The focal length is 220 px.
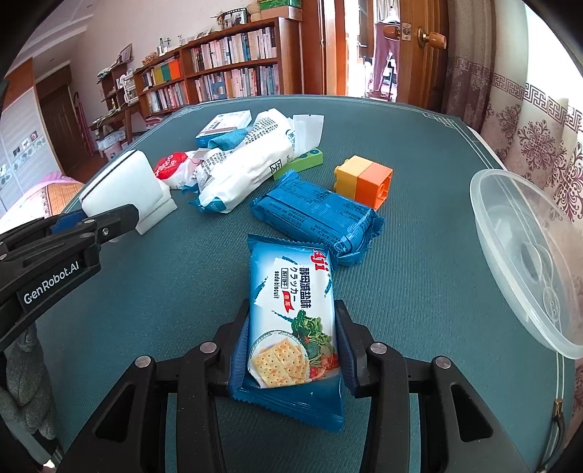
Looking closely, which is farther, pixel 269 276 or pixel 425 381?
pixel 269 276

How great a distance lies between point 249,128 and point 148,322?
216 mm

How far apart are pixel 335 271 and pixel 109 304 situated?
0.618ft

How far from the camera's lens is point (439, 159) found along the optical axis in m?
0.239

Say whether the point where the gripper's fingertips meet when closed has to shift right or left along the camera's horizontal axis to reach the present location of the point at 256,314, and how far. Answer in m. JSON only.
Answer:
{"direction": "left", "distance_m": 0.018}

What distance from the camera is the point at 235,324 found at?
9.3 cm

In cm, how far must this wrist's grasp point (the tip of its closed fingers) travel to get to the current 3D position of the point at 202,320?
6.0

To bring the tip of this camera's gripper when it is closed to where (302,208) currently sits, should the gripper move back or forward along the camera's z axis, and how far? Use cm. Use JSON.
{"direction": "forward", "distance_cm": 2.8}

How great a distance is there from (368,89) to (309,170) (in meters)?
2.935

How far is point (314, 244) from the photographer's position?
132 mm

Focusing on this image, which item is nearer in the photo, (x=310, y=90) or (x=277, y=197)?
(x=277, y=197)

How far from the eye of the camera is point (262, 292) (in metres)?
0.111

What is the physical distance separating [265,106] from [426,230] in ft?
1.357

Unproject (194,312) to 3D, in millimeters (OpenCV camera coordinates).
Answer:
(-65, 44, 134)

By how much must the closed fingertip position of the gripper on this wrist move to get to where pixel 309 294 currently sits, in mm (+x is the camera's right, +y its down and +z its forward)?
(8, -12, -18)

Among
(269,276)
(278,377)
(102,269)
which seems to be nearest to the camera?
(278,377)

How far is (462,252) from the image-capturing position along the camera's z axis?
145 millimetres

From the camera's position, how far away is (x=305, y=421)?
0.265 feet

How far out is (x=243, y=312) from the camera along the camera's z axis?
0.337 feet

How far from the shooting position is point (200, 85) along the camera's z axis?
1.215 meters

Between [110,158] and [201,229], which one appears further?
[110,158]

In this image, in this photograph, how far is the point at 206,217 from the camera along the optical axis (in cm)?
19.3

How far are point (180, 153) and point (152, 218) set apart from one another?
0.101 m

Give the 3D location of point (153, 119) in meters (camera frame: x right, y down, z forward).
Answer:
(-1.297, -1.192, 1.556)

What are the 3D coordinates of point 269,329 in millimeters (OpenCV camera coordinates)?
(-10, 38, 98)

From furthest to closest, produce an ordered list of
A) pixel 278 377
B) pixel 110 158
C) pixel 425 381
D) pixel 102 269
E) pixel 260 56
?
pixel 110 158
pixel 260 56
pixel 102 269
pixel 278 377
pixel 425 381

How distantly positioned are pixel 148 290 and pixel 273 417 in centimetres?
12.9
